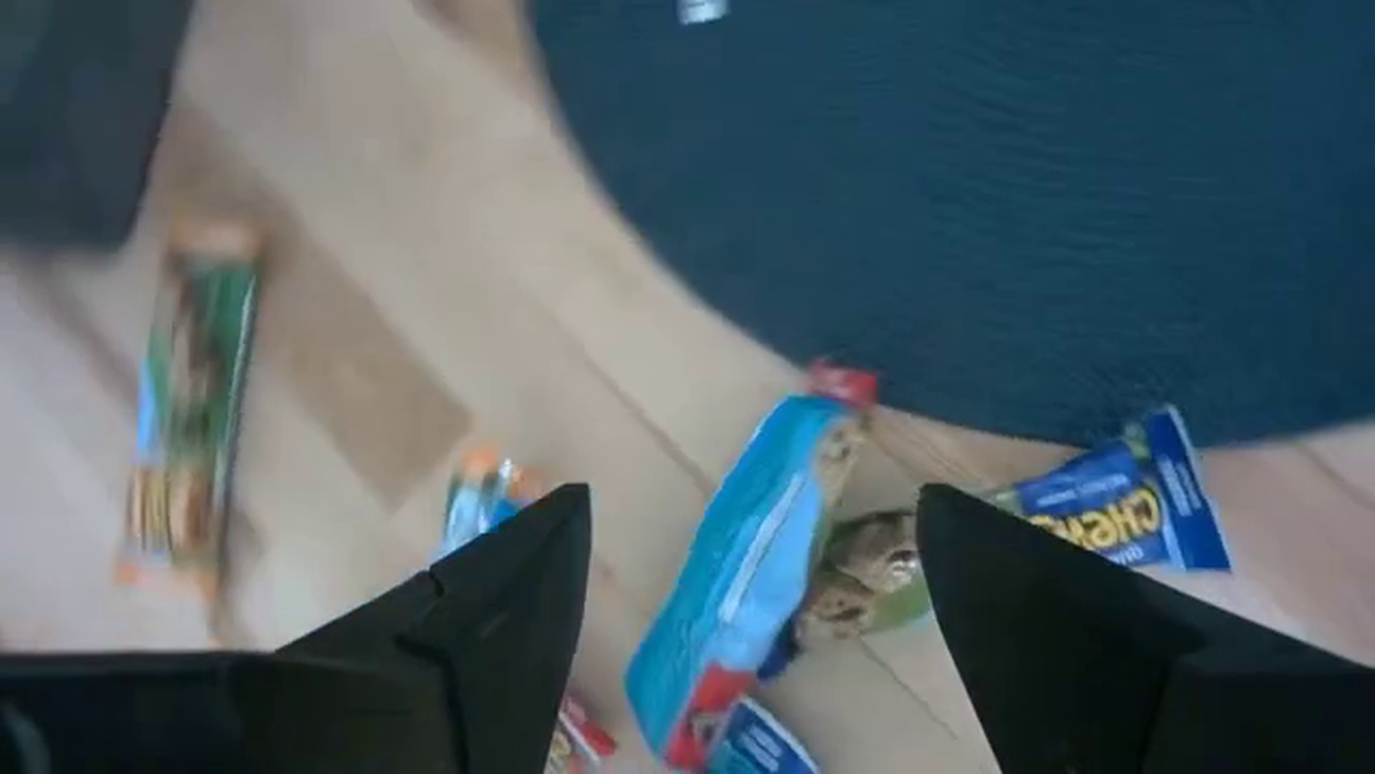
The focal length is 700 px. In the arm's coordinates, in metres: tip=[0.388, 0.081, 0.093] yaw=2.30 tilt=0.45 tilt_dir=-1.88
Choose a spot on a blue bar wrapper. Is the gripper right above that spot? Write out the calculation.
Blue bar wrapper: pixel (1118, 517)
Where the gripper would land: (795, 472)
Gap right in the picture ≈ 0.080 m
Gap up in the picture ≈ -0.012 m
Picture right, in the arm's axes = (cos(yaw), sin(yaw)) = (cos(2.30), sin(2.30)) = (-0.666, 0.746)
Picture up, in the arm's axes = (-sin(yaw), cos(yaw)) = (-0.746, -0.666)
Move = gap right × picture right + gap up × picture up = 0.080 × (-0.666, 0.746) + (-0.012) × (-0.746, -0.666) = (-0.044, 0.068) m
New position = tip + move = (0.388, 0.081) + (-0.044, 0.068) = (0.344, 0.149) m
Length of the move = √((-0.044)² + 0.068²) = 0.081 m
Lined up (within 0.02 m)? 0.081 ≥ 0.02, so no
